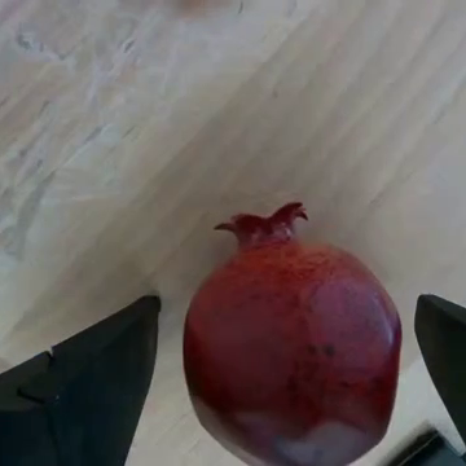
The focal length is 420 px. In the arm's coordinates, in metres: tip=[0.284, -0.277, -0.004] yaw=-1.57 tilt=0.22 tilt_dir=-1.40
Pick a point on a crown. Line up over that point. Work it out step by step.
Crown: pixel (267, 231)
Where the gripper would land: (282, 310)
Error right in the picture ≈ -0.007 m
Error up in the picture ≈ 0.025 m
Picture right, in the arm's axes = (cos(yaw), sin(yaw)) = (cos(-1.57), sin(-1.57)) = (0.001, -1.000)
Picture up, in the arm's axes = (-sin(yaw), cos(yaw)) = (1.000, 0.001)
Move = error right × picture right + error up × picture up = -0.007 × (0.001, -1.000) + 0.025 × (1.000, 0.001) = (0.025, 0.007) m
Goal = tip + move = (0.284, -0.277) + (0.025, 0.007) = (0.309, -0.270) m
Length of the move = √(0.025² + 0.007²) = 0.026 m
Lined up to begin with (within 0.02 m)? 0.026 ≥ 0.02, so no
